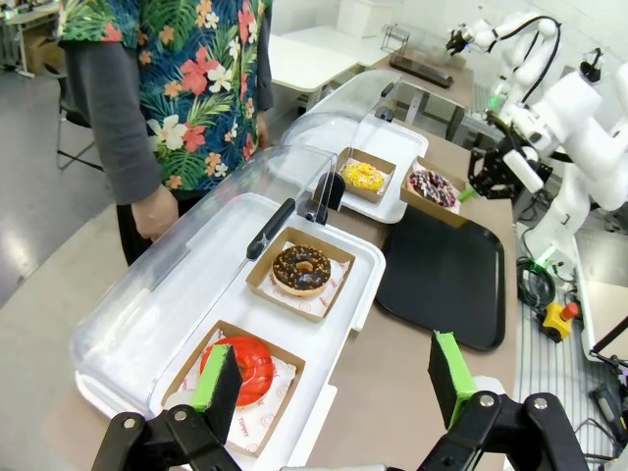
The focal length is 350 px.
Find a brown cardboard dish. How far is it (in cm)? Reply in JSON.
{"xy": [343, 257], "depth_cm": 60.2}
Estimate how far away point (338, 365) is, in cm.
48.9
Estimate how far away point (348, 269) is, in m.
0.59
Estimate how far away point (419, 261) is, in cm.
66.8
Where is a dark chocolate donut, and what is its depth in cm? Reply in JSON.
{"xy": [301, 267], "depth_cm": 56.1}
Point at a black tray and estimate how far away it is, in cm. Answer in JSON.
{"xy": [444, 282], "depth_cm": 64.4}
